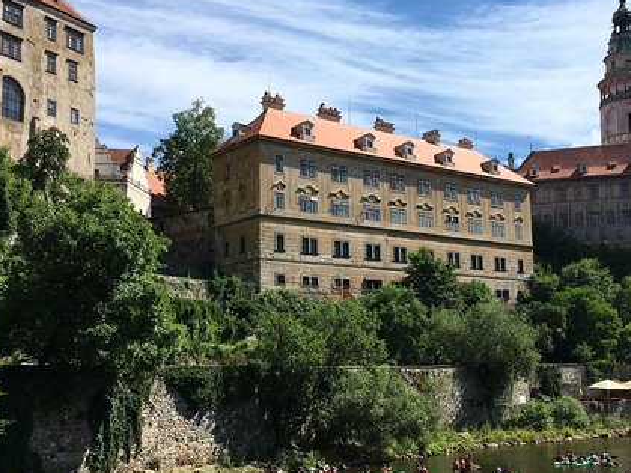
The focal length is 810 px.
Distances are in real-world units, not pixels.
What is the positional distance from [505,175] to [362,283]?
71.7 feet

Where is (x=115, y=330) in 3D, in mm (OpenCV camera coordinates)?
(-8033, 3779, 32498)

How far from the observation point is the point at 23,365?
1322 inches

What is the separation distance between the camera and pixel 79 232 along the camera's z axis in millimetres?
32877

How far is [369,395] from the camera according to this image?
138ft

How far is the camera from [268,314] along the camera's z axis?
164 feet

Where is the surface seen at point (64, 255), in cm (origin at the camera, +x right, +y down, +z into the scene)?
(-1014, 77, 3284)

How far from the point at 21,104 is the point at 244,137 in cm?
1659

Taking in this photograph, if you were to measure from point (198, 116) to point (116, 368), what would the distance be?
45.1 metres

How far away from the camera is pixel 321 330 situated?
146ft

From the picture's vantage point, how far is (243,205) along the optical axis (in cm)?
6331

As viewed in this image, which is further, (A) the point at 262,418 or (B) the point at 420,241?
(B) the point at 420,241

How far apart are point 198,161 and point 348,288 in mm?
18481

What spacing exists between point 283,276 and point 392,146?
17.6 meters

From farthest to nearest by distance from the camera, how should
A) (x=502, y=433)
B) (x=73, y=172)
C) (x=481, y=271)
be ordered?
(x=481, y=271)
(x=73, y=172)
(x=502, y=433)

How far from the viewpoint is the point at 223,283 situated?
57.5m

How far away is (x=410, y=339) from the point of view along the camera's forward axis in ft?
187

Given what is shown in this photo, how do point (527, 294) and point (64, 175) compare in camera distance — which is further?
point (527, 294)

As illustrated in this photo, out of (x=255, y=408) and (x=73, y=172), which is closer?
(x=255, y=408)

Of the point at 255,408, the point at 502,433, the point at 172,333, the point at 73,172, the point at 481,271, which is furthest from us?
the point at 481,271

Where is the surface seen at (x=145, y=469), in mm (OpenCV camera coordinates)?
(-7664, 10474, 36189)

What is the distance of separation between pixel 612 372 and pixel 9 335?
49535mm

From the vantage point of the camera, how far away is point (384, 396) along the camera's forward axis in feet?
140
